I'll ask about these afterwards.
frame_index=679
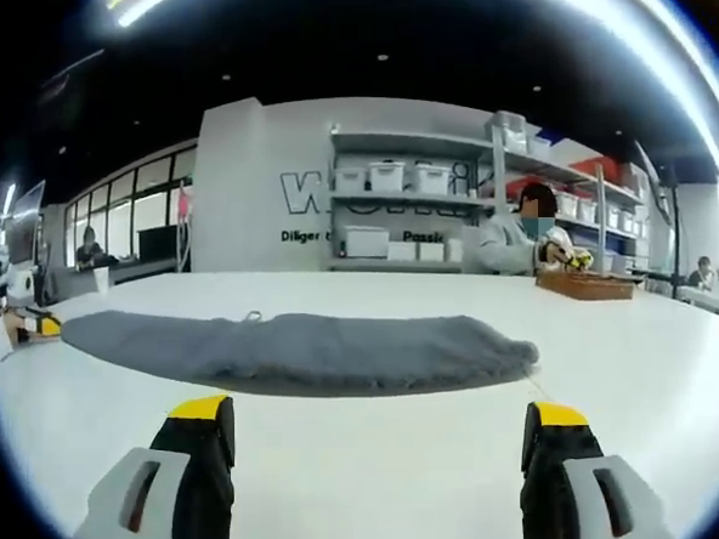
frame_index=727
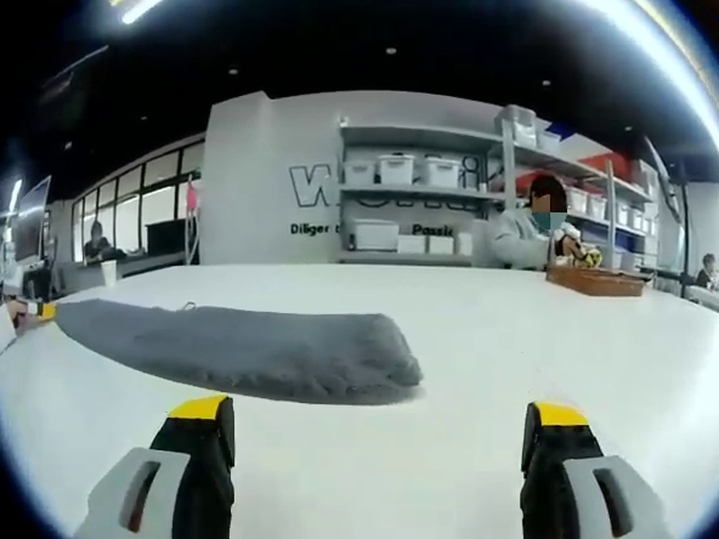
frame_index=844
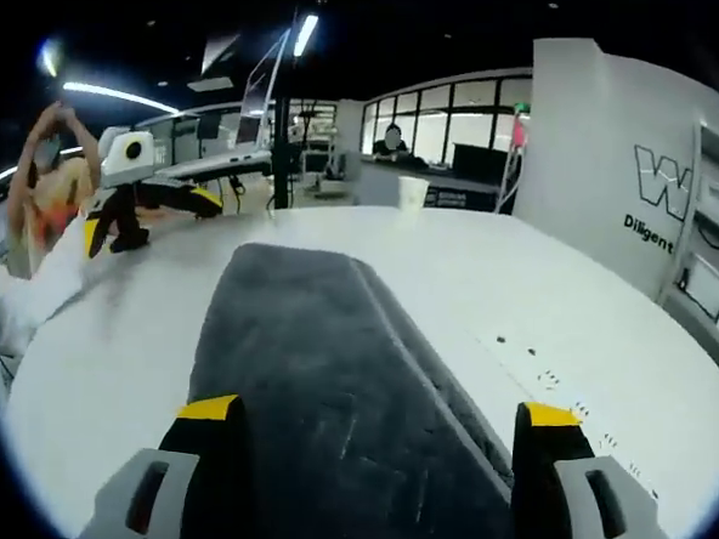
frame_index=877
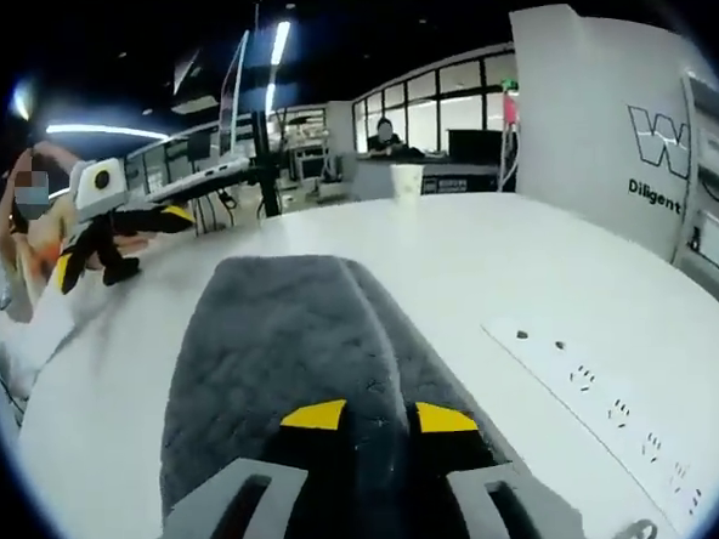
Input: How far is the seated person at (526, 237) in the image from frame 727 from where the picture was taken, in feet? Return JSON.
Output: {"answer_ft": 3.5}
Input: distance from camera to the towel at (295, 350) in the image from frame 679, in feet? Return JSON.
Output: {"answer_ft": 0.8}
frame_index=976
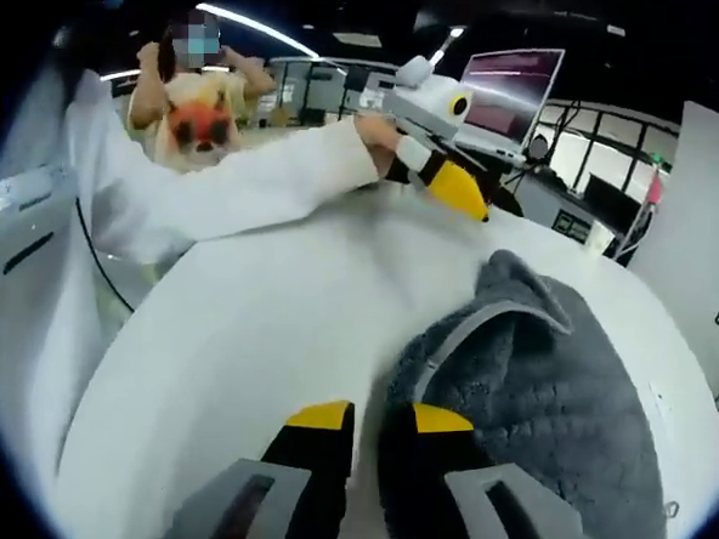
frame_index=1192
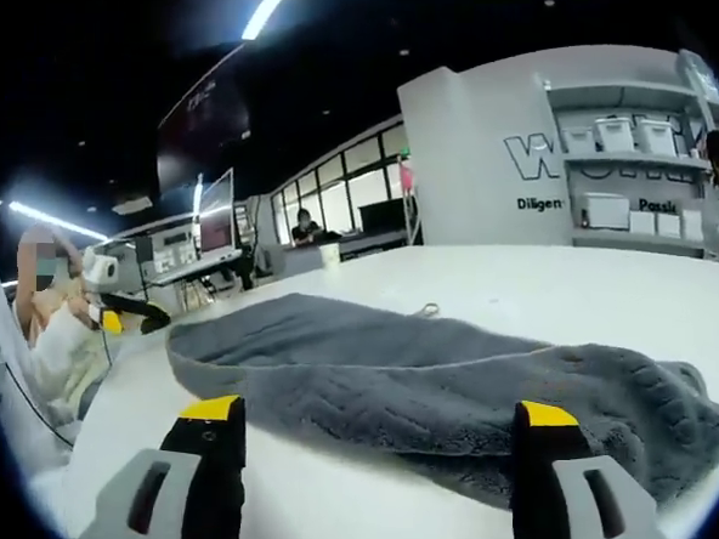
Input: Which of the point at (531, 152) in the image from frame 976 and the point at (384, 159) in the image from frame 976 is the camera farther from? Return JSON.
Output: {"answer": "point at (531, 152) in the image from frame 976"}
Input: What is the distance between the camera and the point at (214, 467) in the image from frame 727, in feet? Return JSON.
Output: {"answer_ft": 0.2}
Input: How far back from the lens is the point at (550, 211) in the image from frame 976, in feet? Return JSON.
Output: {"answer_ft": 5.2}
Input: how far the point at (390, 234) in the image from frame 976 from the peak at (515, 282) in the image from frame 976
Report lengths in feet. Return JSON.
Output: {"answer_ft": 0.5}
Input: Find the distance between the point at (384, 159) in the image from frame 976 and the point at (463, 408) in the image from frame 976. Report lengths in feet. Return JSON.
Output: {"answer_ft": 0.8}
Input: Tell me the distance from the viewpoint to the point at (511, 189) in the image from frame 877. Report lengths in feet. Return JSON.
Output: {"answer_ft": 7.0}
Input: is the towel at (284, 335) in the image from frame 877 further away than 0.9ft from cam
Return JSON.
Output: {"answer": false}
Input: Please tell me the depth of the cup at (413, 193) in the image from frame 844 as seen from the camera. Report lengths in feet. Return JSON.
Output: {"answer_ft": 1.8}
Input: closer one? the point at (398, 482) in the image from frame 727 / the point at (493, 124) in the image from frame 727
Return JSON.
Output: {"answer": "point at (398, 482) in the image from frame 727"}
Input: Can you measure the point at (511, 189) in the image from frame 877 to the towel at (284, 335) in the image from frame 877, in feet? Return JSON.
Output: {"answer_ft": 8.6}
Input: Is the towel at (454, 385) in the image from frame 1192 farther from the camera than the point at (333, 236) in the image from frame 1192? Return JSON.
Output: {"answer": false}
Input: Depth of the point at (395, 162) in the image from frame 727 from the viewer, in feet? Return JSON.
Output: {"answer_ft": 6.3}
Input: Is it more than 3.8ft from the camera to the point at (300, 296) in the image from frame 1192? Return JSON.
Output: {"answer": false}
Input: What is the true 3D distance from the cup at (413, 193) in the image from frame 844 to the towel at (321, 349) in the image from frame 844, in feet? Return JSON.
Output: {"answer_ft": 1.5}
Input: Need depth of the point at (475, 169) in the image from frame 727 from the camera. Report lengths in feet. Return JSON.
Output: {"answer_ft": 8.2}
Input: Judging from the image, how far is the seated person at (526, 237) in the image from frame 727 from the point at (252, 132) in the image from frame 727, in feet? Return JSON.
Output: {"answer_ft": 9.3}
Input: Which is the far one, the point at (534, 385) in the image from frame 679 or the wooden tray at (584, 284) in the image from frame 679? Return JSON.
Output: {"answer": "wooden tray at (584, 284) in the image from frame 679"}
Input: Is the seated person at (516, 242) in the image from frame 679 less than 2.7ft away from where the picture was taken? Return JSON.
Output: {"answer": false}
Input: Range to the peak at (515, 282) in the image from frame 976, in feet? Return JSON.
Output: {"answer_ft": 0.7}
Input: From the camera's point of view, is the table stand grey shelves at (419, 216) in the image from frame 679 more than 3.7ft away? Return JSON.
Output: {"answer": true}
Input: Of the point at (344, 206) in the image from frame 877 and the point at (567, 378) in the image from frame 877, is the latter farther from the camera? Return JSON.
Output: {"answer": false}
